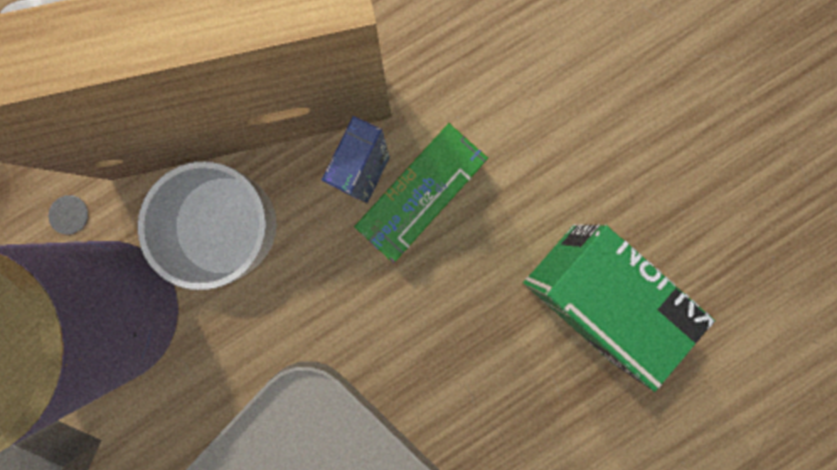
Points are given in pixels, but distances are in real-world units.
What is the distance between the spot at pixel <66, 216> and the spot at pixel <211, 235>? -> Approximately 0.08 m.
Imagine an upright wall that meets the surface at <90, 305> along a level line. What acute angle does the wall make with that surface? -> Approximately 0 deg.
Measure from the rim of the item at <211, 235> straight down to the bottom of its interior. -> Approximately 0.03 m.
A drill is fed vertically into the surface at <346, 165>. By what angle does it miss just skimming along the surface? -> Approximately 90 deg.
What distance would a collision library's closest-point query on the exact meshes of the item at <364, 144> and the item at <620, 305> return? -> Approximately 0.09 m.
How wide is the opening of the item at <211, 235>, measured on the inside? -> Approximately 0.05 m.
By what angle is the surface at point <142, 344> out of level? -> Approximately 90 deg.
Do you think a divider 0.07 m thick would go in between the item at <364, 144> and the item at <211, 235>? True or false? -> False.
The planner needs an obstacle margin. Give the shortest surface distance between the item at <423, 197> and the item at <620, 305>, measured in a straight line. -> Approximately 0.06 m.
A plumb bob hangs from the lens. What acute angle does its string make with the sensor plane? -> Approximately 89 deg.
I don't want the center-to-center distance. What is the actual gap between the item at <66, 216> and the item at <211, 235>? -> Approximately 0.05 m.
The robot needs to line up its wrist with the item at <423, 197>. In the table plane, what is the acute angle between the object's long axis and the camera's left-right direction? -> Approximately 48 deg.
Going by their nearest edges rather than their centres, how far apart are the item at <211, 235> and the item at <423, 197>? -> Approximately 0.04 m.
